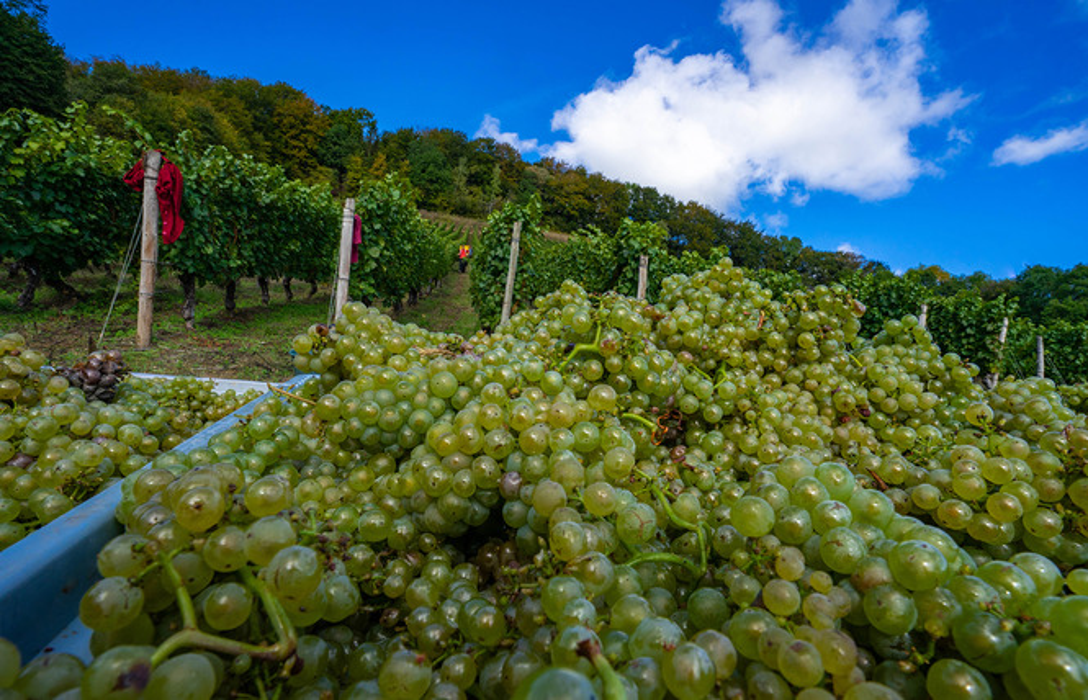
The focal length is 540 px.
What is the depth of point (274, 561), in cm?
38.1
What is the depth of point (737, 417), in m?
0.657
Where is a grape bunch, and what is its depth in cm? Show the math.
Position in the image: (97, 375)
Edge pixels: (58, 373), (126, 368)
Span in pixels = √((126 − 58)² + (373 − 368)²) = 68 px
True span ≈ 9.0 cm
Depth = focal length × true span ÷ span in pixels = 540 × 9.0 ÷ 68 = 71.5 cm
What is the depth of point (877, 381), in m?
0.692
